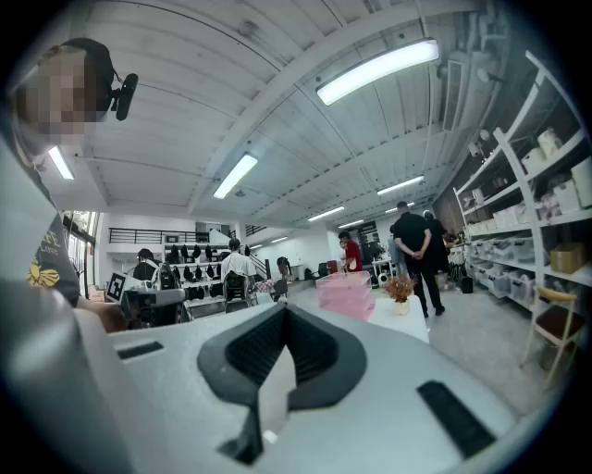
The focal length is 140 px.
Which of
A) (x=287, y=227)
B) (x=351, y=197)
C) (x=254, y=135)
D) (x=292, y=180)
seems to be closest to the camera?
(x=254, y=135)

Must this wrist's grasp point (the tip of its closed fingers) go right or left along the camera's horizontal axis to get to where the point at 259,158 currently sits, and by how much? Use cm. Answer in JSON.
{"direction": "left", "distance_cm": 49.1}

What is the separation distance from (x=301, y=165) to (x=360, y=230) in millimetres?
4810

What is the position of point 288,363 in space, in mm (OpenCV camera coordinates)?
(-6, 610, 542)

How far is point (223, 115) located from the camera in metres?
1.24

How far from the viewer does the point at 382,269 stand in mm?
4350

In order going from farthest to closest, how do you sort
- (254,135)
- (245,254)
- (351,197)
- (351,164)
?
(351,197) → (245,254) → (351,164) → (254,135)

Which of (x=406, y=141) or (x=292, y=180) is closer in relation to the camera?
(x=406, y=141)

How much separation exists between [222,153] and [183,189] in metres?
1.48

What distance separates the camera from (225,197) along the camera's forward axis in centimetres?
314.9

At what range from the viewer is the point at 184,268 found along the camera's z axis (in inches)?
96.64

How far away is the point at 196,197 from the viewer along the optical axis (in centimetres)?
252.4

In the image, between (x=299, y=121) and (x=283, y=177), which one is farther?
(x=283, y=177)

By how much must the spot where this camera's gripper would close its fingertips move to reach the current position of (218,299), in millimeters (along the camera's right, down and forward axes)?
(-1530, 1300, 2613)

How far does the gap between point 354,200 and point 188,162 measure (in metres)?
4.63

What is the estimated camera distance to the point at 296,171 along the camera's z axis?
2.65 metres

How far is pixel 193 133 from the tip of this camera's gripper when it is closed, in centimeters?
223.5

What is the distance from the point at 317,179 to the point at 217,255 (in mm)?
2915

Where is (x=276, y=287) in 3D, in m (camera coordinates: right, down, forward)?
(-0.364, 1.376, 3.711)

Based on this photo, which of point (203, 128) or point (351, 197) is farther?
point (351, 197)

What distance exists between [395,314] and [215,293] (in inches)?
121.22

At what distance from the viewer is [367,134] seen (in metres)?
1.77

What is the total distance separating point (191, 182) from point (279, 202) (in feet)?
7.12

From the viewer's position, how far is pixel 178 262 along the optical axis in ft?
7.93

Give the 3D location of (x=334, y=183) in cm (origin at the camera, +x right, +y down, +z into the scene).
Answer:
(112.6, -134.5, 328.2)

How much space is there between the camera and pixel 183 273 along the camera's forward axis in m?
2.34

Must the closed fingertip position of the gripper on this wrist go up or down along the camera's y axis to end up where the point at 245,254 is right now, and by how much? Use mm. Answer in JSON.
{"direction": "down", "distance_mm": 382}
